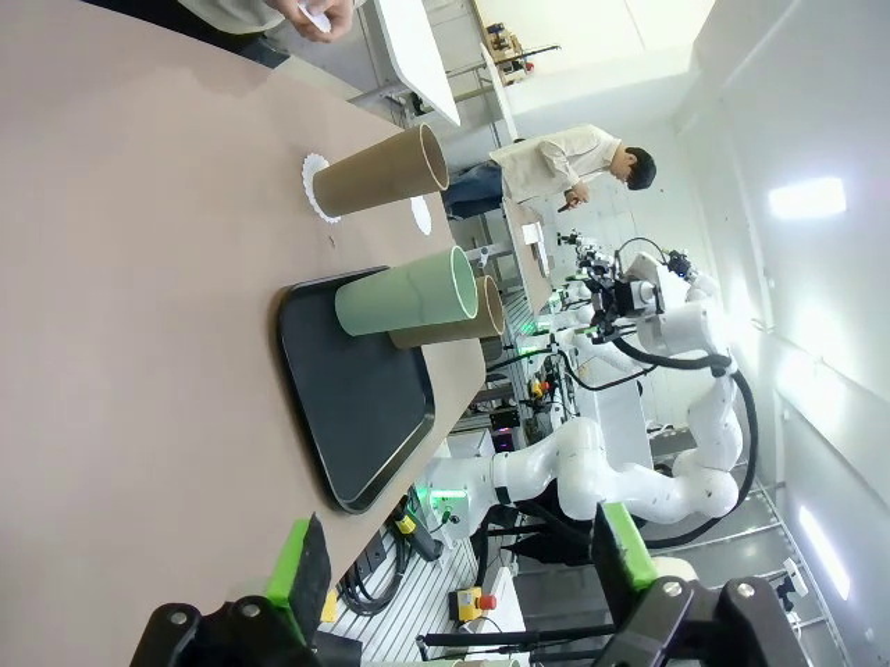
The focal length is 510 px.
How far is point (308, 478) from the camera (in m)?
0.486
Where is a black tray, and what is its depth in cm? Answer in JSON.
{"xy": [359, 389], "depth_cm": 62.0}
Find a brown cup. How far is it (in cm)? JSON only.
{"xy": [403, 167], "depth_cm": 55.8}
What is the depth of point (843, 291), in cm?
236.6
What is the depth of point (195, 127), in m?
0.415
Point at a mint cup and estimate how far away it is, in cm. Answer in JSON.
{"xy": [431, 291], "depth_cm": 54.9}
